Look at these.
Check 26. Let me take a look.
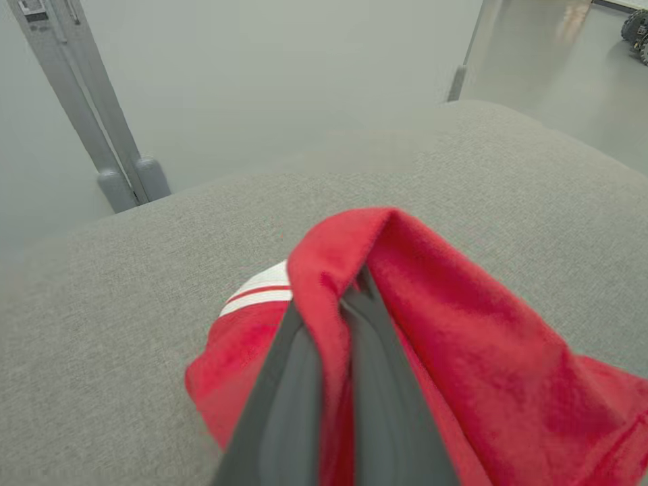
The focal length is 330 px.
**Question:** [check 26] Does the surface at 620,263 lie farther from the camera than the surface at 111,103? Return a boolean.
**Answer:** false

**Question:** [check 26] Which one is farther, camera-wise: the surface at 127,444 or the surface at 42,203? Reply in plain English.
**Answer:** The surface at 42,203 is deeper.

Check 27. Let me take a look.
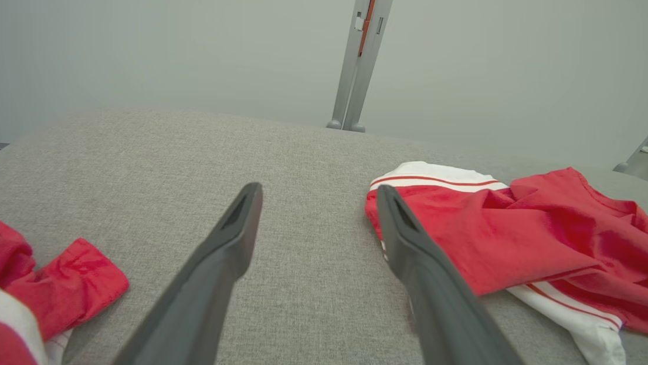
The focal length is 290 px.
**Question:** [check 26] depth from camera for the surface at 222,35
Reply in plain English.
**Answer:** Looks like 55.7 cm.

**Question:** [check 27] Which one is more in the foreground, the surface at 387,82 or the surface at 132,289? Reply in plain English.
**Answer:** The surface at 132,289 is the nearer one.

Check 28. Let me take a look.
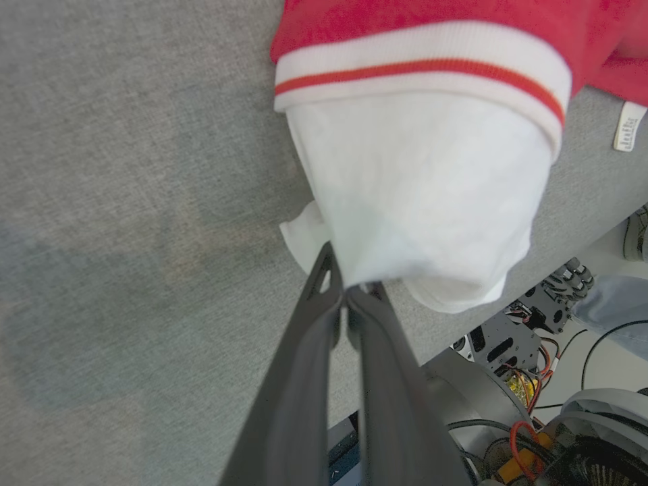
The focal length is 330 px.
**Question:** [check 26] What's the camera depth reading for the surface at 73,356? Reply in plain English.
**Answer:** Its depth is about 23.2 cm.

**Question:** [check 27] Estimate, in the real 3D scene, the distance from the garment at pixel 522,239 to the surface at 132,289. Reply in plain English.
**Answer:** About 27.8 cm, straight-line.

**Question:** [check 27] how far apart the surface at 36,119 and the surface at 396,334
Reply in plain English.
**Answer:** That's roughly 101.3 cm.

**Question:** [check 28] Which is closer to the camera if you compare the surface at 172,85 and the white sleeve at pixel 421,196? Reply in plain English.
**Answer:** The white sleeve at pixel 421,196 is closer.

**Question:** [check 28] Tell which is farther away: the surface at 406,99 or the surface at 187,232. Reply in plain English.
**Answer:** The more distant is the surface at 187,232.

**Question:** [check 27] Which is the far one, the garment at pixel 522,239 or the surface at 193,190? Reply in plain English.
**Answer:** The surface at 193,190 is more distant.

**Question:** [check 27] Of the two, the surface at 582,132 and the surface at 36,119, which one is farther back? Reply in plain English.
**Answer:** The surface at 582,132 is further away.

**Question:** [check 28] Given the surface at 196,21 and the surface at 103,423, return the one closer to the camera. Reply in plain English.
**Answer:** It's the surface at 196,21.

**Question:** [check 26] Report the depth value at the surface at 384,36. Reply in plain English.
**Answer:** 76.2 cm.

